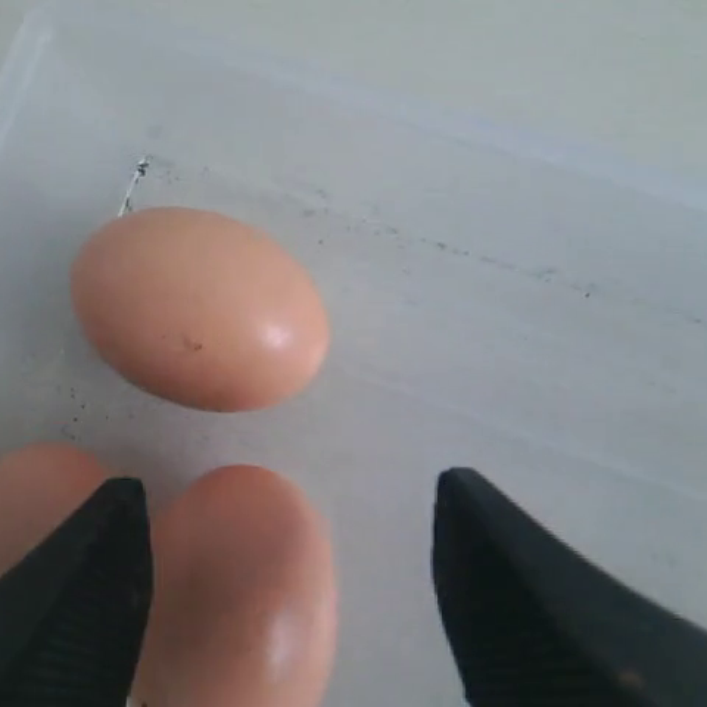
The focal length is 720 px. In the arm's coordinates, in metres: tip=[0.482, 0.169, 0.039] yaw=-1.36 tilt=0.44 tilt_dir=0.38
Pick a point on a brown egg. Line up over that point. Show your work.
Brown egg: at (189, 301)
Going straight down, the gripper lands at: (294, 505)
Error right in the image ≈ -0.022 m
Error up in the image ≈ 0.040 m
Image right, in the arm's axes = (cos(yaw), sin(yaw)) = (cos(-1.36), sin(-1.36)) = (0.209, -0.978)
Image up, in the arm's axes = (-sin(yaw), cos(yaw)) = (0.978, 0.209)
Move = error right × image right + error up × image up = -0.022 × (0.209, -0.978) + 0.040 × (0.978, 0.209) = (0.035, 0.030) m
New position = tip + move = (0.482, 0.169) + (0.035, 0.030) = (0.517, 0.199) m
Distance to move = √(0.035² + 0.030²) = 0.046 m
Already lined up (within 0.02 m)? 0.046 ≥ 0.02, so no
